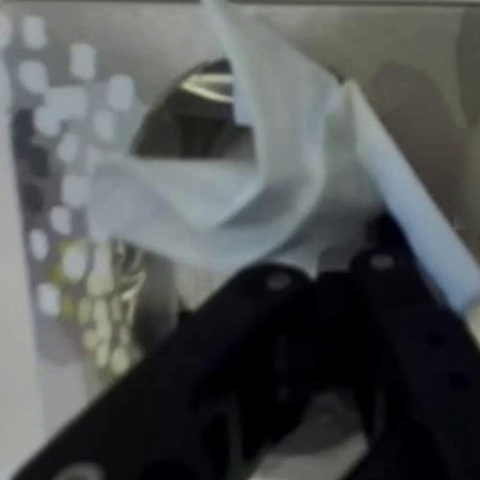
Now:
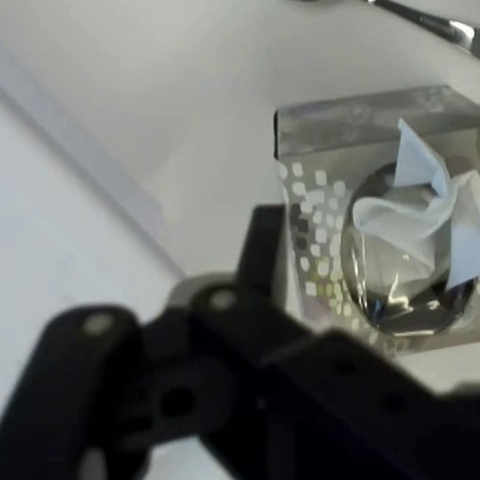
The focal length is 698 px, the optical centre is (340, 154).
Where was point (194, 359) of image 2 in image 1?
on the gripper
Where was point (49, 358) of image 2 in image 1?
on the gripper
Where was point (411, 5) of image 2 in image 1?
out of view
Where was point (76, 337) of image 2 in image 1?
on the gripper
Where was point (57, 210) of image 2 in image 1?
out of view
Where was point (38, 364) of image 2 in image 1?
on the gripper
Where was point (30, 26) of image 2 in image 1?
out of view
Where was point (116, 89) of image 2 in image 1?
out of view
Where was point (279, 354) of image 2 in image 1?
on the gripper
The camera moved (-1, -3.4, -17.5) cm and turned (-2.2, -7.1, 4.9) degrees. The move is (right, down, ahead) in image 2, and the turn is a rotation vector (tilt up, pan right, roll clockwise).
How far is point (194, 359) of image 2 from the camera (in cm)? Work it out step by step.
Same point in image 1: it moves with the camera, so can't triangulate
Depth ~ 11.2 cm
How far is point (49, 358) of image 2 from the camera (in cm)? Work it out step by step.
Same point in image 1: it moves with the camera, so can't triangulate
Depth ~ 10.0 cm
